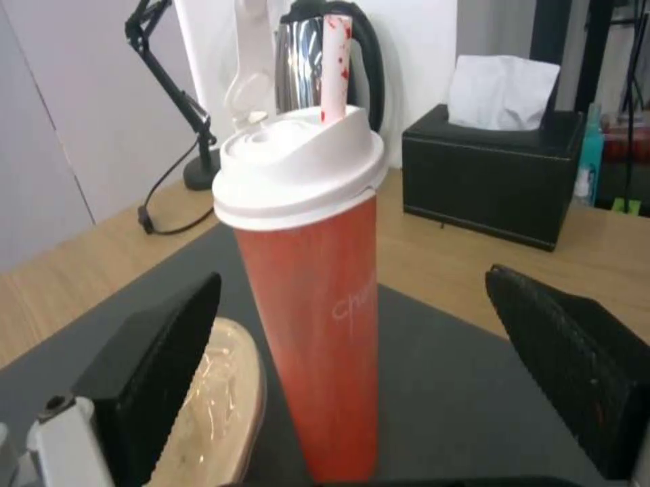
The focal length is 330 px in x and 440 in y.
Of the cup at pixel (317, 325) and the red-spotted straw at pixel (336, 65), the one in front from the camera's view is the red-spotted straw.
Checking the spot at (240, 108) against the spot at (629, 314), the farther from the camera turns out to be the spot at (629, 314).
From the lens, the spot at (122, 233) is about 60.3 cm away.
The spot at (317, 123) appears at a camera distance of 15.3 cm.
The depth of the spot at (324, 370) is 17.9 cm.
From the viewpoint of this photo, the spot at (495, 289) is 11.7 cm away.
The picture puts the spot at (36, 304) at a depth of 47.4 cm.
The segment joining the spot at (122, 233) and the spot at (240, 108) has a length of 54.1 cm.
